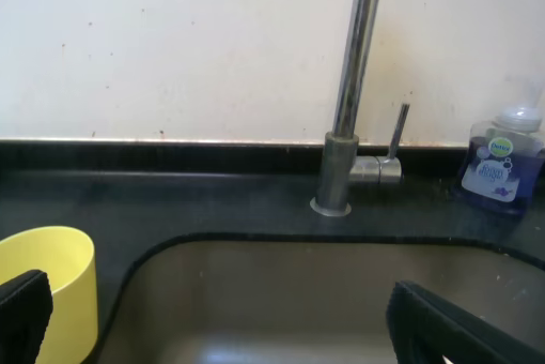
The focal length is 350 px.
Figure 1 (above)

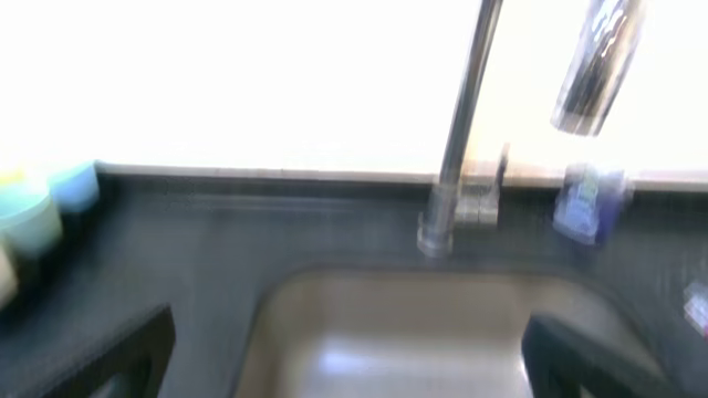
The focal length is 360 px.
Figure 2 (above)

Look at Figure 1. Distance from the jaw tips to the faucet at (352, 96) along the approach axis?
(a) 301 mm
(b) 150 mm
a

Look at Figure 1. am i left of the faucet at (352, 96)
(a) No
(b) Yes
b

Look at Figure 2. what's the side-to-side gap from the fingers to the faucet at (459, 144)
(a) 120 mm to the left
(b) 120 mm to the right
b

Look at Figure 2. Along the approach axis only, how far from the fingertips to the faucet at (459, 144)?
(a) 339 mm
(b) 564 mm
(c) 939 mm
a

